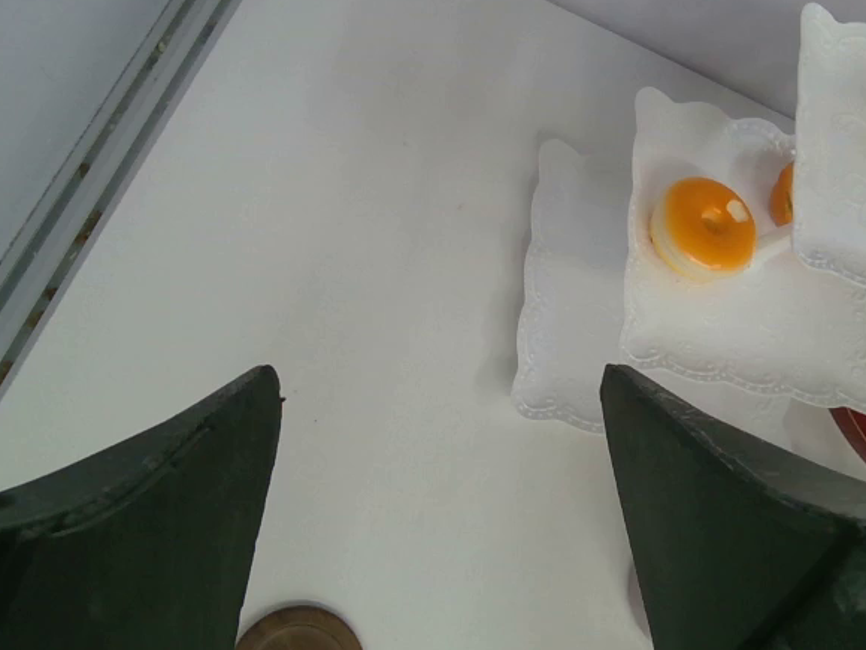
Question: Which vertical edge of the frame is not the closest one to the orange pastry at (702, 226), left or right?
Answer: left

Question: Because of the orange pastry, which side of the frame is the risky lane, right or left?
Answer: right

